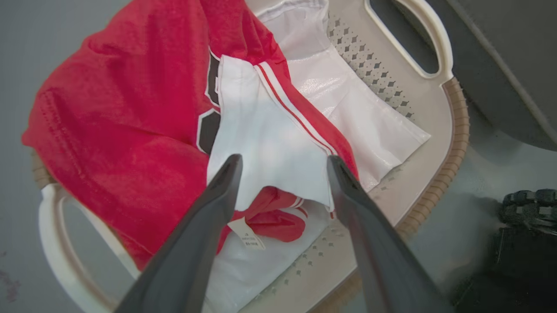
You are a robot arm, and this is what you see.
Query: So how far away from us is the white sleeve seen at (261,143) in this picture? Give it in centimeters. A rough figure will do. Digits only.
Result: 17
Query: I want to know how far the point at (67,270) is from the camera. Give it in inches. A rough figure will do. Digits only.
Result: 4
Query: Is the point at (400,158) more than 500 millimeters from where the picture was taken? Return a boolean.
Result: false
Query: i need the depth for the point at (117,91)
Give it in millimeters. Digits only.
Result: 139
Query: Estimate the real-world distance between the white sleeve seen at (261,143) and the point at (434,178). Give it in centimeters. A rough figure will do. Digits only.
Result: 14
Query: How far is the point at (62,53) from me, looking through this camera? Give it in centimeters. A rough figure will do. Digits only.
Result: 26
